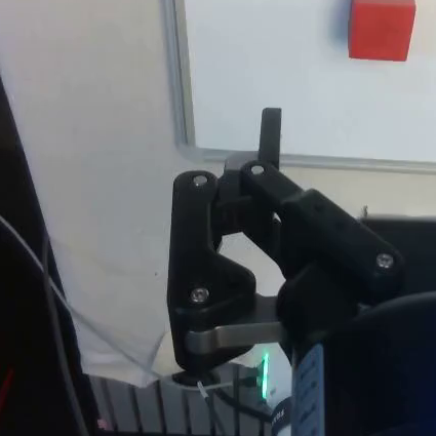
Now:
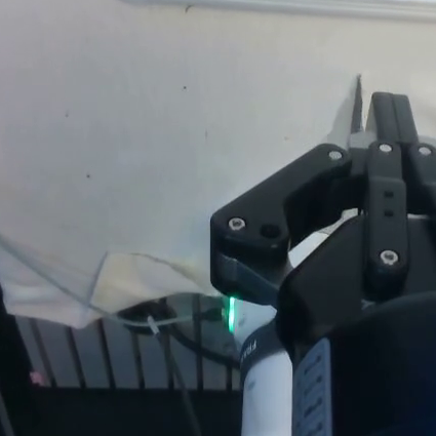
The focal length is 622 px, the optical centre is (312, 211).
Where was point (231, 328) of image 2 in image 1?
[264, 395]
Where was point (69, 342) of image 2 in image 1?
[131, 397]
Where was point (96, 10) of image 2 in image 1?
[168, 165]
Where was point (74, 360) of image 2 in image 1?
[134, 411]
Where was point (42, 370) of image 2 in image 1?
[107, 418]
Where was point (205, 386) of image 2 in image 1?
[241, 434]
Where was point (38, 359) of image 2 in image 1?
[105, 410]
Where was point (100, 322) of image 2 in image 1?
[157, 383]
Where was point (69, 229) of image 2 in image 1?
[137, 312]
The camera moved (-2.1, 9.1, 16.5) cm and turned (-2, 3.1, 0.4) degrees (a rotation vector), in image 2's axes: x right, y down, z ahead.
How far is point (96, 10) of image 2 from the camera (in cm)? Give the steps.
Match in image 1: (168, 165)
Lens distortion: small
With the camera's turn undone = (168, 165) rotated by (2, -3.1, -0.4) degrees = (131, 143)
Disparity in y = 143 − 10 = 133 px
Pixels from centre = 143 − 211 = -68 px
Depth = (focal length × move down − pixels from centre × move ahead) ÷ disparity = (622 × 9.1 − (-68) × 16.5) ÷ 133 = (5660.2 − (-1122)) ÷ 133 = 6782.2 ÷ 133 = 51.0 cm
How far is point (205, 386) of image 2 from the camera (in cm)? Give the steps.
Match in image 1: (241, 434)
Lens distortion: small
With the camera's turn undone = (241, 434) rotated by (2, -3.1, -0.4) degrees = (209, 412)
Disparity in y = 412 − 386 = 26 px
Pixels from centre = 412 − 211 = 201 px
Depth = (focal length × move down − pixels from centre × move ahead) ÷ disparity = (622 × 9.1 − 201 × 16.5) ÷ 26 = (5660.2 − 3316.5) ÷ 26 = 2343.7 ÷ 26 = 90.1 cm
